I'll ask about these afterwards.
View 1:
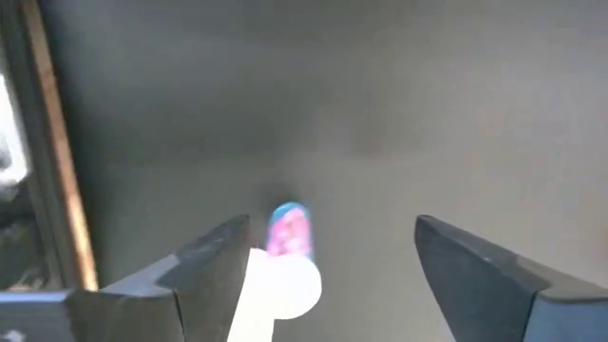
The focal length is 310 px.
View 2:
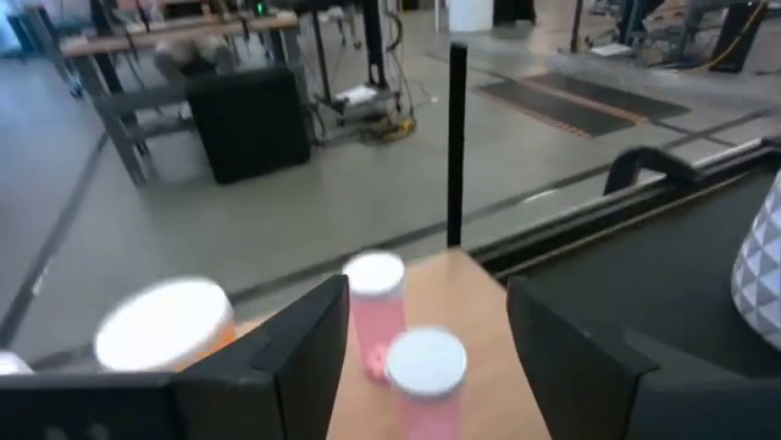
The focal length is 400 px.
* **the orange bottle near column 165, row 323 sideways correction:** 94 mm left
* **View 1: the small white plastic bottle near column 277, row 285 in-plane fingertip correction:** 22 mm left / 33 mm down
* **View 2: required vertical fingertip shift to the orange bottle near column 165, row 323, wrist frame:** 28 mm down
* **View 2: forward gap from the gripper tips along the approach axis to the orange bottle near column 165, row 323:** 26 mm
